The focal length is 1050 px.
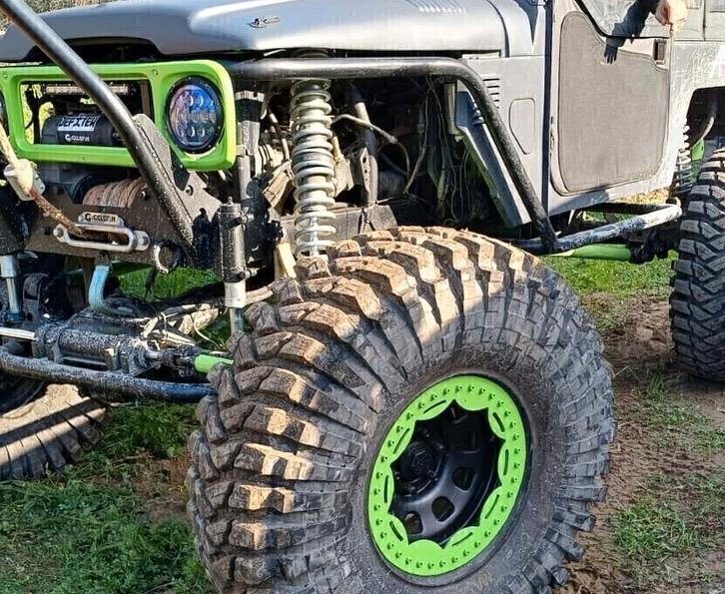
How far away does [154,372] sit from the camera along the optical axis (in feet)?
11.0

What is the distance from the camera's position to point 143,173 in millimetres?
2821

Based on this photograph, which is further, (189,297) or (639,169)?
(639,169)

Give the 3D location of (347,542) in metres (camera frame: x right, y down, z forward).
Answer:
(-0.04, 0.62, 2.63)

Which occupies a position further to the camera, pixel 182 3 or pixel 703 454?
pixel 703 454

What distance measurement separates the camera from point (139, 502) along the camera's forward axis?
12.9 ft

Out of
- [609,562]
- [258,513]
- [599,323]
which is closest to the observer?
[258,513]

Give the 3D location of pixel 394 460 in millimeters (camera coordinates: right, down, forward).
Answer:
(89, 452, 2885)

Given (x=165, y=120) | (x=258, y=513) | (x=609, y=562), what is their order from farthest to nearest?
(x=609, y=562) > (x=165, y=120) > (x=258, y=513)

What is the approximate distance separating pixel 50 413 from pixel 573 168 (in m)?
2.24

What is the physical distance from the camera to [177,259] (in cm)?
322

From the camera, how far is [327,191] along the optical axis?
309 centimetres

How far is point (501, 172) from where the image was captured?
3438 millimetres

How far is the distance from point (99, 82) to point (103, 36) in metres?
0.48

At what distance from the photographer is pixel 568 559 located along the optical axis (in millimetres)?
3119

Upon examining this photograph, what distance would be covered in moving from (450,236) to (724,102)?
3.44 m

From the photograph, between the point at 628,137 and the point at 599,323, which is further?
the point at 599,323

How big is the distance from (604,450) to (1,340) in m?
2.11

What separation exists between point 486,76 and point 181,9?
1.03 meters

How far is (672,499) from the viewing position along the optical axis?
4.06m

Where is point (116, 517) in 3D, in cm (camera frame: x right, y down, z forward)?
(-90, 80, 374)

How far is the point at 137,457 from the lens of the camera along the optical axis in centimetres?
437

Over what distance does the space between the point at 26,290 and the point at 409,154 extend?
145 cm
